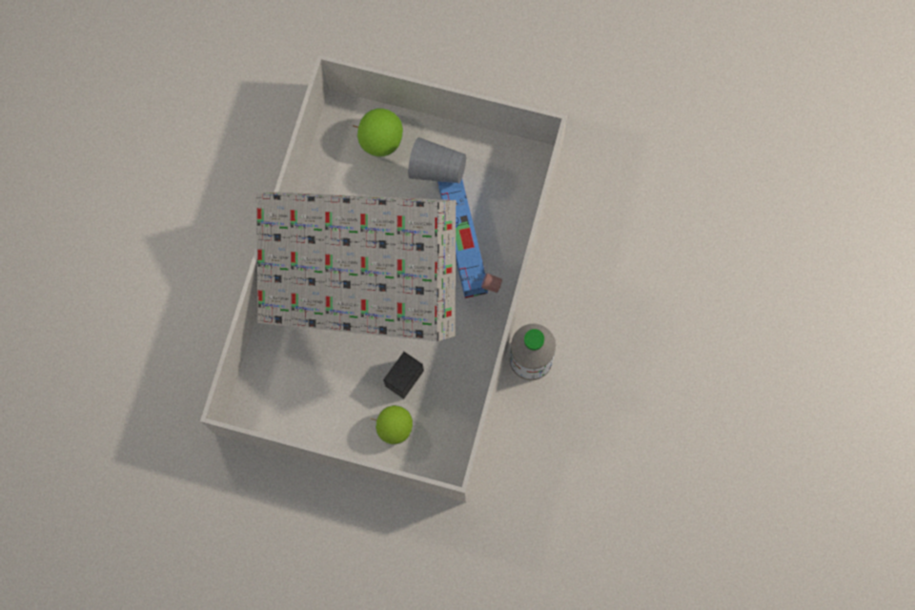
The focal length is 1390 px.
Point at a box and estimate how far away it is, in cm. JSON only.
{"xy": [465, 241], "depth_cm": 216.2}
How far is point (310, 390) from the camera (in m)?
2.153
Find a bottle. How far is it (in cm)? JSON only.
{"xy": [532, 352], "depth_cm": 204.2}
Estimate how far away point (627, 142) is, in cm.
225.3
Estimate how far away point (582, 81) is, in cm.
228.1
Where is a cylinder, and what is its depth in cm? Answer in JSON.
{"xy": [492, 283], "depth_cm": 212.2}
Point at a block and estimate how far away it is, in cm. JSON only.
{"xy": [403, 375], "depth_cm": 210.2}
